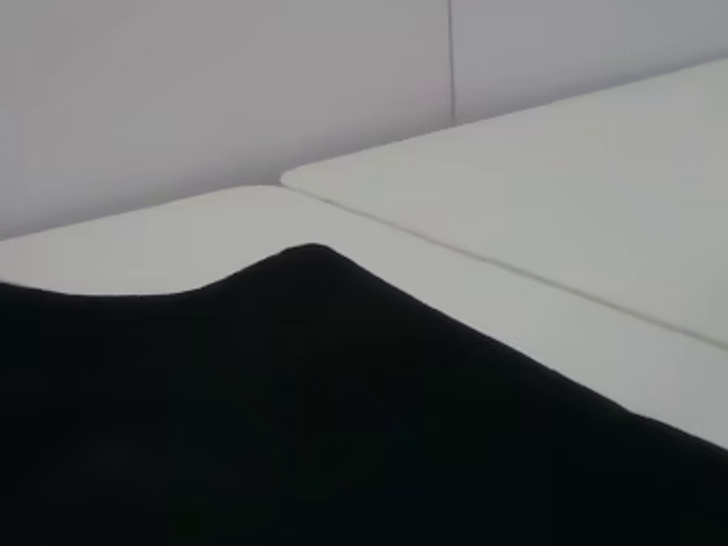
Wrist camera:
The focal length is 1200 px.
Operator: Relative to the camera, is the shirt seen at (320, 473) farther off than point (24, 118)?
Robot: no
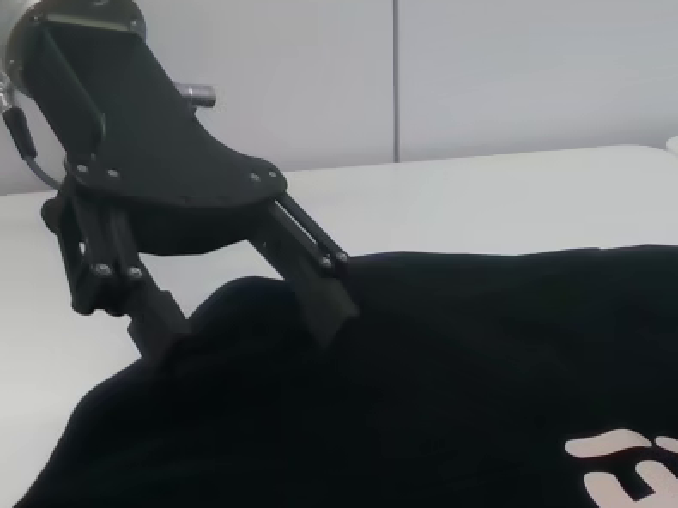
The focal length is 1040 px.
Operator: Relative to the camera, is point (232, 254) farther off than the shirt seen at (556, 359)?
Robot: yes
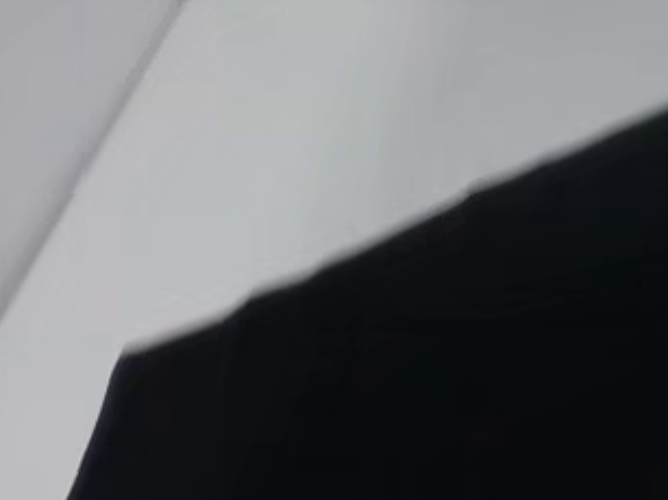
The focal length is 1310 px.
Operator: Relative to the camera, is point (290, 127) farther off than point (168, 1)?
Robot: no
